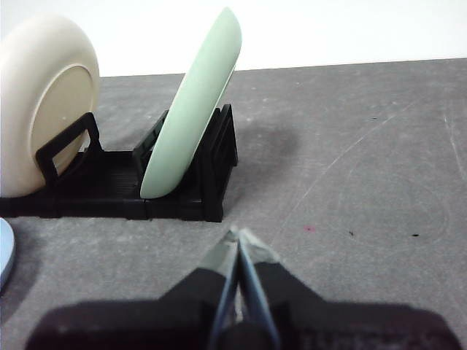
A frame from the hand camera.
Input: How long is the green plate at pixel (x=194, y=102)? Tell me briefly.
Output: 174mm.
Input: Let me know the depth of the green plate at pixel (x=194, y=102). Tell me briefly.
Output: Close to 242mm.
Input: Looking at this photo, what's the depth of the cream plate at pixel (x=44, y=110)? Tell me briefly.
Output: 308mm, roughly.
